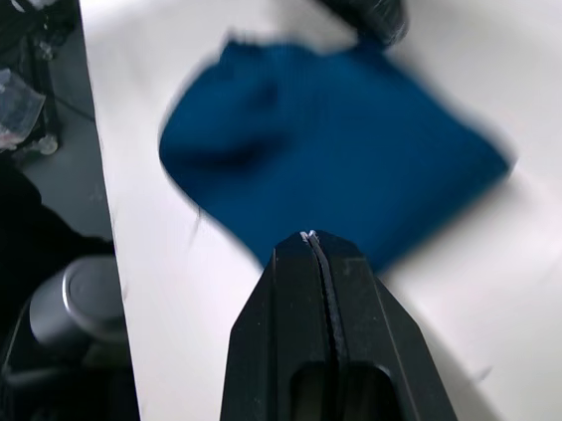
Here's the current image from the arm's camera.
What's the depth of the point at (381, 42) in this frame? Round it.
About 5 inches.
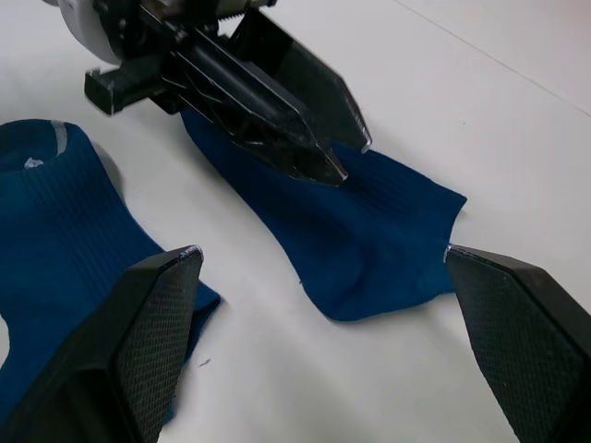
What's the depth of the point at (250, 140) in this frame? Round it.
About 6 inches.
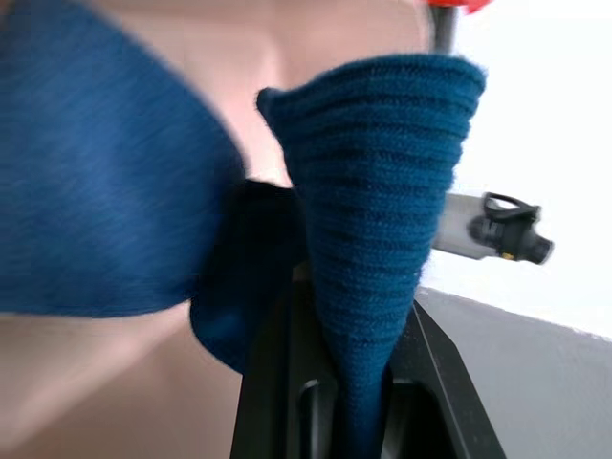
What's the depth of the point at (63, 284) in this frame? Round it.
About 3 inches.
